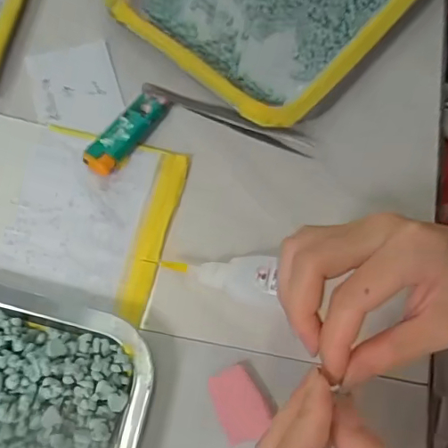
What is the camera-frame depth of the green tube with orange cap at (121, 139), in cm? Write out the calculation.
Edge pixels: (163, 95), (90, 169)
Actual size parallel to the image plane ≈ 7.4 cm
Size in pixels = √((163 − 90)² + (169 − 95)²) = 104 px
Focal length ≈ 510 px
Distance from the camera = focal length × actual size ÷ size in pixels = 510 × 7.4 ÷ 104 = 36.3 cm
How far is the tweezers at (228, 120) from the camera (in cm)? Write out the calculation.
Edge pixels: (144, 86), (310, 149)
Actual size parallel to the image plane ≈ 12.8 cm
Size in pixels = √((310 − 144)² + (149 − 86)²) = 178 px
Distance from the camera = focal length × actual size ÷ size in pixels = 510 × 12.8 ÷ 178 = 36.7 cm
